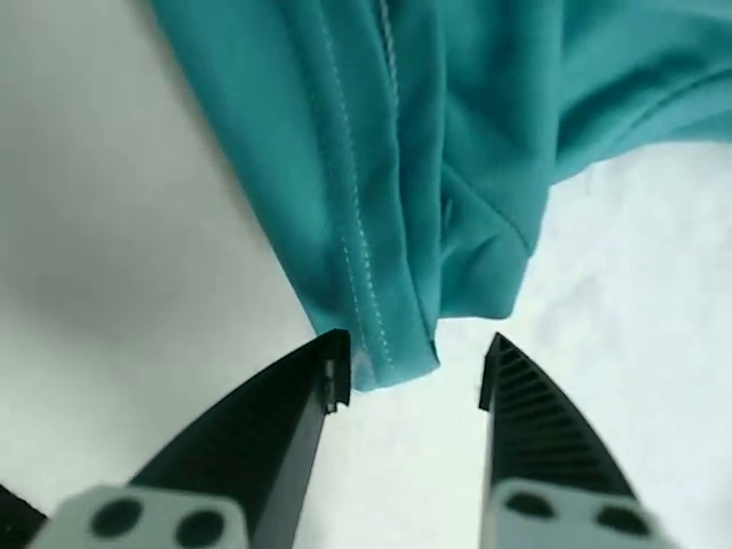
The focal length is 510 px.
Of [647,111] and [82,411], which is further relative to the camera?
[82,411]

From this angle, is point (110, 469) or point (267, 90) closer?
point (267, 90)

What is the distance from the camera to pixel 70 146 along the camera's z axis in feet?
0.40

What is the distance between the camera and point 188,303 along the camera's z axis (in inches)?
5.52

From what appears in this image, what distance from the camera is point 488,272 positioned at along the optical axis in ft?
0.41

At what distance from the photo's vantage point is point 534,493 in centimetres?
7.7

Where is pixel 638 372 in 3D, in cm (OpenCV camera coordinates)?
(7.2, 2.7, 14.2)

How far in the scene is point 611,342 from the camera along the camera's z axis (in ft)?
0.45

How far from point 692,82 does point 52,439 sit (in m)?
0.20

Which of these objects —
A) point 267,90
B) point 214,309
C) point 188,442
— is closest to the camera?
point 188,442

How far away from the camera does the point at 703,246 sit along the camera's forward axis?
12.5 centimetres

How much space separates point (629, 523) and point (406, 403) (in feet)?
0.28

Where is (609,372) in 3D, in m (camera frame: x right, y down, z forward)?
(0.064, 0.027, 0.143)

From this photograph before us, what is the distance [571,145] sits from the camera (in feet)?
0.37

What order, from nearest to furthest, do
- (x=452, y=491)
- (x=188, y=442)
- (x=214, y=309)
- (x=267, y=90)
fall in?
1. (x=188, y=442)
2. (x=267, y=90)
3. (x=214, y=309)
4. (x=452, y=491)

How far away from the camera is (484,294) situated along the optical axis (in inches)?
5.07

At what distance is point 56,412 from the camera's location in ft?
0.52

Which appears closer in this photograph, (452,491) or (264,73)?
(264,73)

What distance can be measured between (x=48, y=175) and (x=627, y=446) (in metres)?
0.17

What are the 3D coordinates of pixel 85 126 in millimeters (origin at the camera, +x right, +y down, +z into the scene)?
(-67, -34, 120)

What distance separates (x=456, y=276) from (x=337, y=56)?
58mm

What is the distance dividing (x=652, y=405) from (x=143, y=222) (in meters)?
0.15

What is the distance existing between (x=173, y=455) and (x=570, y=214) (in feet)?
0.32
